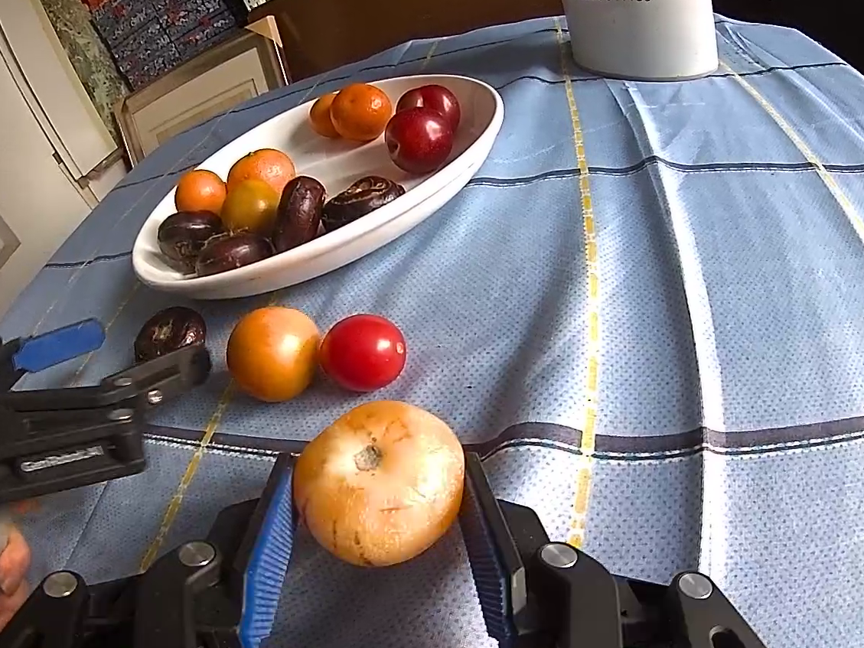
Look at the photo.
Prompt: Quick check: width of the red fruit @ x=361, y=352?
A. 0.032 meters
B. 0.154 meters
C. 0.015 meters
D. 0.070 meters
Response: A.

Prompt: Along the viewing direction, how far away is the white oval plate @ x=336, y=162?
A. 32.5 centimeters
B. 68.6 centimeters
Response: A.

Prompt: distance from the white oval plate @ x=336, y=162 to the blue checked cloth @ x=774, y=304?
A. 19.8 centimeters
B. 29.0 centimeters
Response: B.

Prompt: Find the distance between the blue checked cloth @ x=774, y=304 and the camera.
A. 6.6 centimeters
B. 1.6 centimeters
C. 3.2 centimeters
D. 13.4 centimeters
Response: D.

